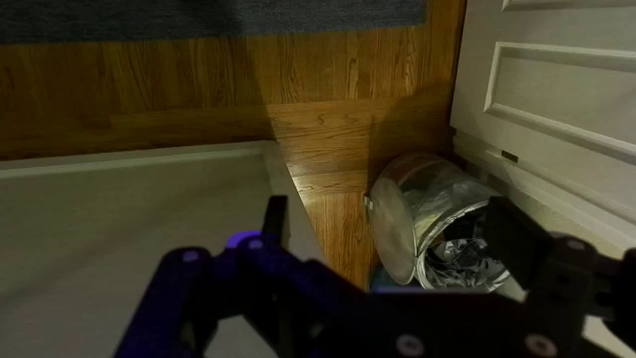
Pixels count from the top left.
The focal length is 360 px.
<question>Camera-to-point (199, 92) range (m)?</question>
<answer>1.39 m.</answer>
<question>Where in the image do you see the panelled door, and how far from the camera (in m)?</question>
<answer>(572, 89), 1.10 m</answer>
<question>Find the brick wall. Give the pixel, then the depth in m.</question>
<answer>Brick wall not found.</answer>
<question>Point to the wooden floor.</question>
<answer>(323, 143)</answer>
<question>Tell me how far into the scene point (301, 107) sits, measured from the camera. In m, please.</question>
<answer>1.51 m.</answer>
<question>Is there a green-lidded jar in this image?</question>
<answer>No.</answer>
